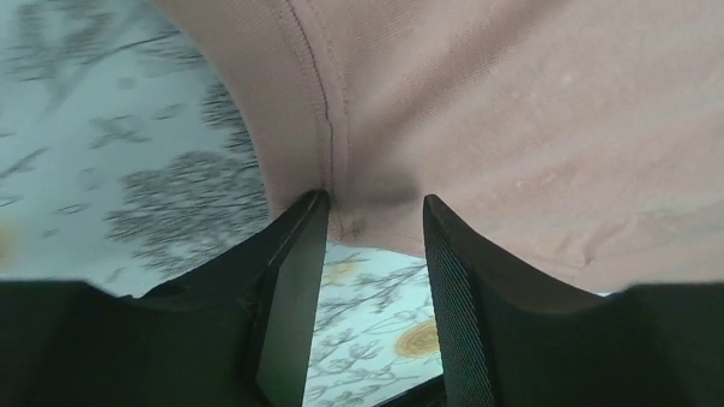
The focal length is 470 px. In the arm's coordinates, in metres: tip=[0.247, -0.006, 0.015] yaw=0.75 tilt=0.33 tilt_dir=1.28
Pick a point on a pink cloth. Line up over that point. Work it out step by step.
Pink cloth: pixel (518, 36)
Spot straight below the gripper: (366, 191)
Error right in the image ~ 0.047 m
Error up in the image ~ 0.046 m
Image right, in the arm's axes = (cos(yaw), sin(yaw)) = (cos(0.75), sin(0.75)) = (0.732, 0.682)
Image up, in the arm's axes = (-sin(yaw), cos(yaw)) = (-0.682, 0.732)
Move = error right * image right + error up * image up = 0.047 * (0.732, 0.682) + 0.046 * (-0.682, 0.732) = (0.003, 0.066) m
Target = tip + move = (0.247, -0.006) + (0.003, 0.066) = (0.250, 0.060) m
Distance to move = sqrt(0.003**2 + 0.066**2) = 0.066 m
Lined up before moving (within 0.02 m)? 0.066 >= 0.02, so no
